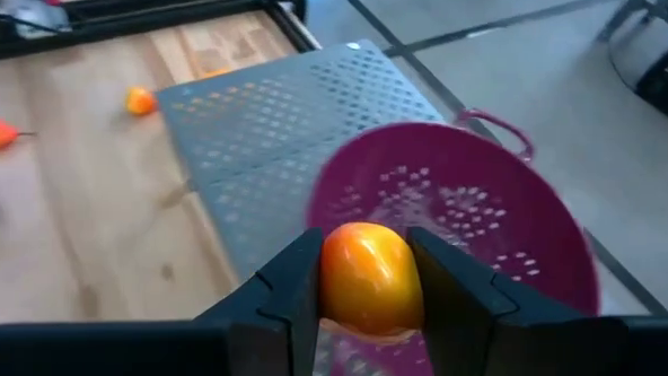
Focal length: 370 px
[request] The small orange ball fruit at pixel column 368, row 279 and the purple perforated bowl at pixel column 475, row 216: which one is nearer to the camera?
[reply] the small orange ball fruit
[request] The spot at pixel column 82, row 15 is how far from the camera?
[reply] 0.506 m
[request] What's the distance from my viewpoint to the spot at pixel column 380, row 32?
[reply] 2.077 m
